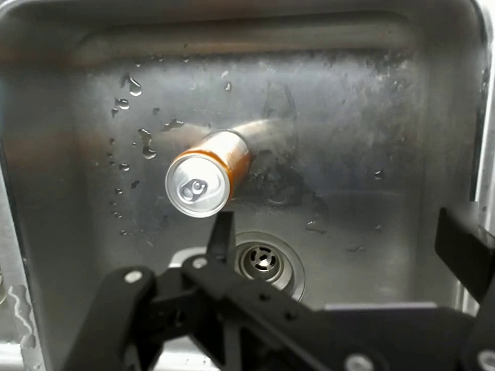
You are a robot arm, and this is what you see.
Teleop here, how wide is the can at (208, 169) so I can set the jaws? ~5.1 cm
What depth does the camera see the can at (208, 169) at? ~30.0 cm
